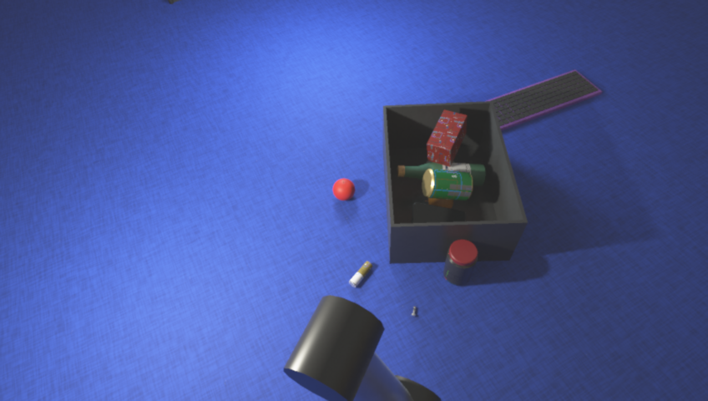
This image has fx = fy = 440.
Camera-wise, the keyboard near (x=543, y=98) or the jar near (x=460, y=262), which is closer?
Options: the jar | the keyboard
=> the jar
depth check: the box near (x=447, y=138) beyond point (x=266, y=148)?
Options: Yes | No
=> No
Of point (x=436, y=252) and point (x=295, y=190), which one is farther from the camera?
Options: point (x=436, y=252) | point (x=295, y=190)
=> point (x=295, y=190)
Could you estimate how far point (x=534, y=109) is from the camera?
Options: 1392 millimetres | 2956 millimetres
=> 1392 millimetres
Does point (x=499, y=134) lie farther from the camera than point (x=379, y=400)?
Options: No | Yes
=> Yes
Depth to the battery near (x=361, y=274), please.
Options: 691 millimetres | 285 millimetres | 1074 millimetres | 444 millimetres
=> 1074 millimetres
